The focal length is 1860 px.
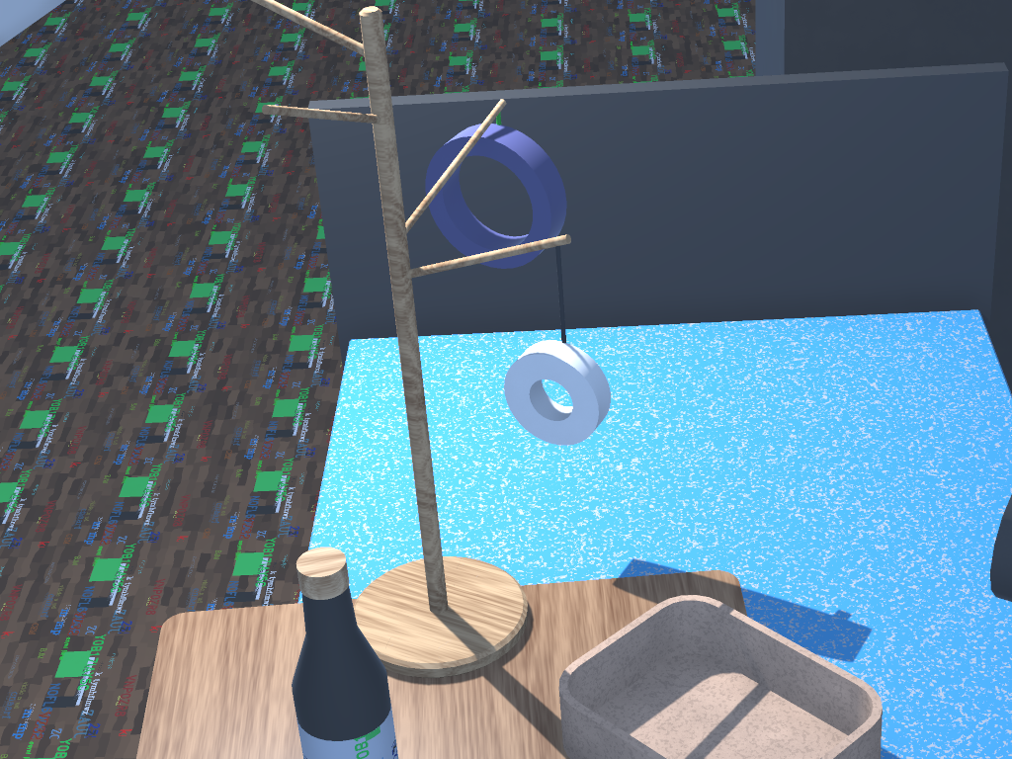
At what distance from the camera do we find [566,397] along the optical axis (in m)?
1.688

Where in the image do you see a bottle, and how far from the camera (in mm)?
(338, 670), 1134 mm

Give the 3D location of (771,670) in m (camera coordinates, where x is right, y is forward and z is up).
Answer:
(0.188, 1.319, -0.206)

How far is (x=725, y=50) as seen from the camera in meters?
4.833

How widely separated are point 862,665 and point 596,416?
0.299m

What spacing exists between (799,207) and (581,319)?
0.764ft

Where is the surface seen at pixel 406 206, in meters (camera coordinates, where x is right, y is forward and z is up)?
(-0.092, 1.729, 0.161)

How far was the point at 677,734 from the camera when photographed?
51.07 inches

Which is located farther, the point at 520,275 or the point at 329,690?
the point at 520,275

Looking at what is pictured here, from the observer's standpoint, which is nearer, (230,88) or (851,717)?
(851,717)

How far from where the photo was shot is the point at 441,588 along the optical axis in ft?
4.600

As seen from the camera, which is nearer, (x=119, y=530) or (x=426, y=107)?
(x=426, y=107)

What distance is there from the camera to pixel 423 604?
142.4cm

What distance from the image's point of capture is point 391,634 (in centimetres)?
139.5

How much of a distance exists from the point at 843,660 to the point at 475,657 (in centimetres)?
26.8

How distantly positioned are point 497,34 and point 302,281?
1.406 metres

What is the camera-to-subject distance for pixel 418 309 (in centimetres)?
178.7

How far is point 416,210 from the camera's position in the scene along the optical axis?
1.270 m
